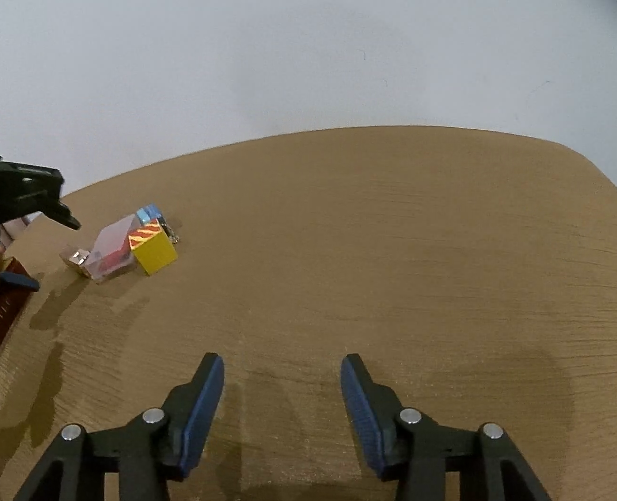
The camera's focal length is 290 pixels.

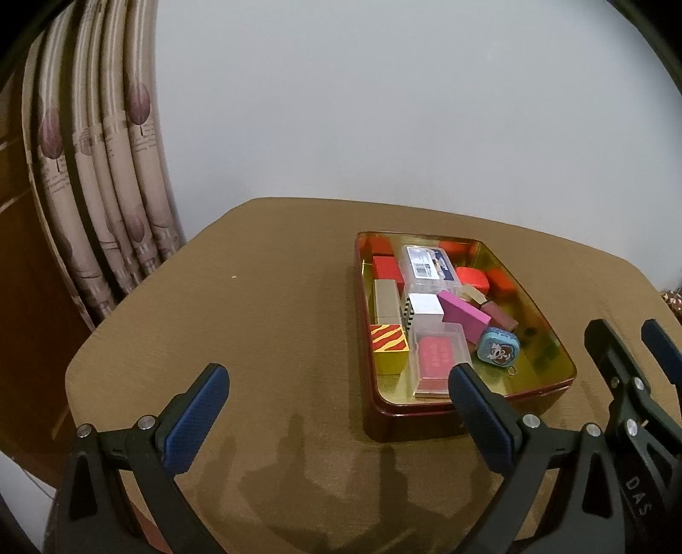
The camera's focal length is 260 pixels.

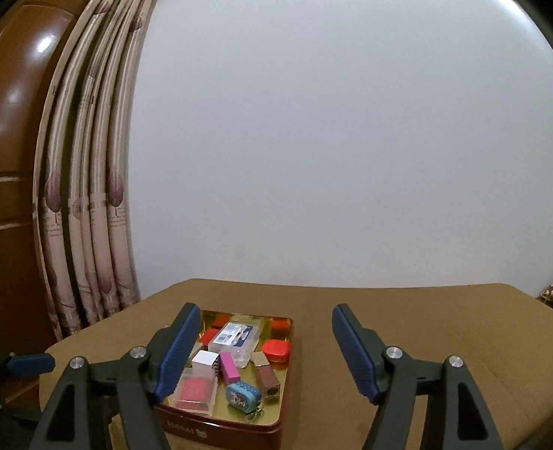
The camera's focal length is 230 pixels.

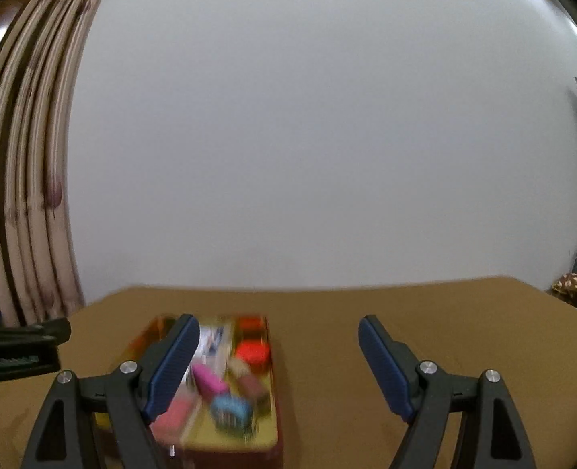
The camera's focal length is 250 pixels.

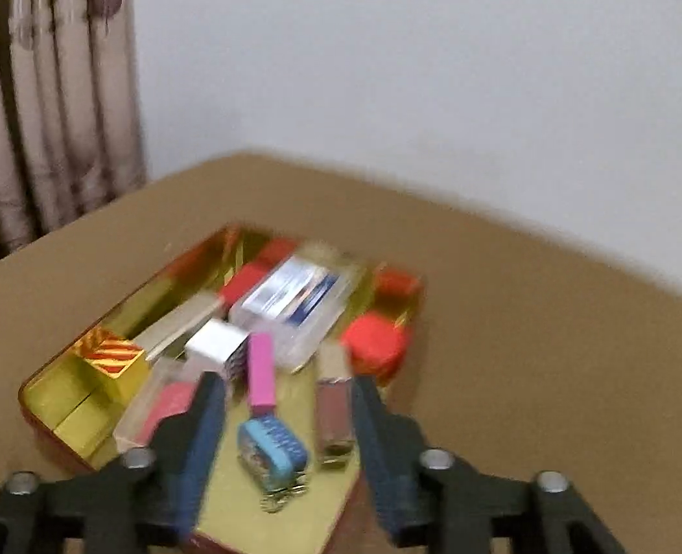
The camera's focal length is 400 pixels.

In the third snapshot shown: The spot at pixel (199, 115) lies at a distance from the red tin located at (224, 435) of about 81.2 cm.
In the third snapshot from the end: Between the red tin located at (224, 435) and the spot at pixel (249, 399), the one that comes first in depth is the red tin located at (224, 435).
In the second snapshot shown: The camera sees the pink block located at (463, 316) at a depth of 21.7 cm.
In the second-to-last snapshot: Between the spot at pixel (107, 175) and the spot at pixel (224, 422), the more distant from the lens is the spot at pixel (107, 175).
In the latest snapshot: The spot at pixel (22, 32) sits 46.2 cm from the camera.
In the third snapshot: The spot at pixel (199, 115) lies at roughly 68.5 cm from the camera.
